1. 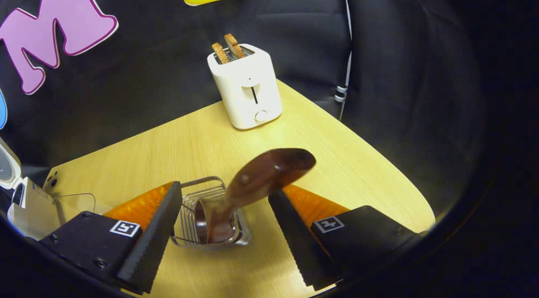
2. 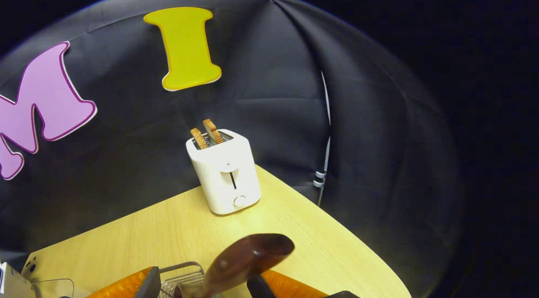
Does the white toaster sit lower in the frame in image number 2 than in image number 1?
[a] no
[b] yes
[b] yes
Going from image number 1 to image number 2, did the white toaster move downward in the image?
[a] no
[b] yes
[b] yes
